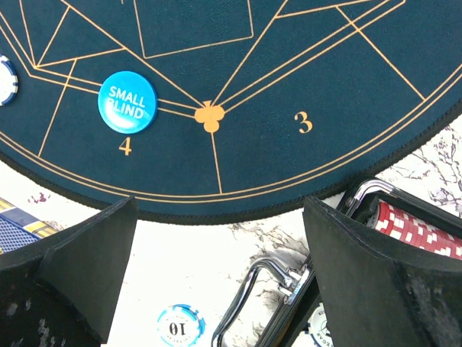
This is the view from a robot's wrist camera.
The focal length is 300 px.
how much left or right till im lined up with the chip near [0, 73]
In centimetres, please. Tell me briefly.
Answer: 19.2 centimetres to the left, approximately.
Determine whether the blue small-blind disc near [127, 98] is within 8.8 centimetres of the end-effector fingertips. True or false?
Answer: false
Tell me whether the jaws would still fall short of the chip near [0, 73] once pushed 30 centimetres along their axis. True or false?
Answer: false
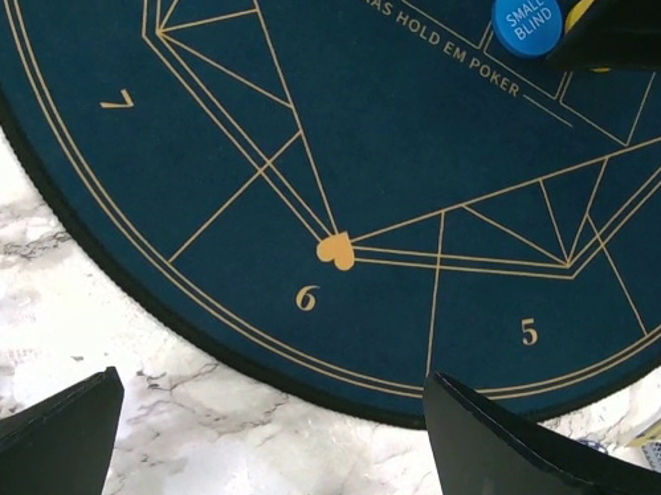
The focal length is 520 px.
how much left or right till im lined up with the blue disc
In centimetres, please. Tell me briefly.
Answer: 15.8 centimetres to the right, approximately.
Tell me whether the jaws would still fall short of the blue disc once pushed 20 centimetres along their axis. True or false?
Answer: true
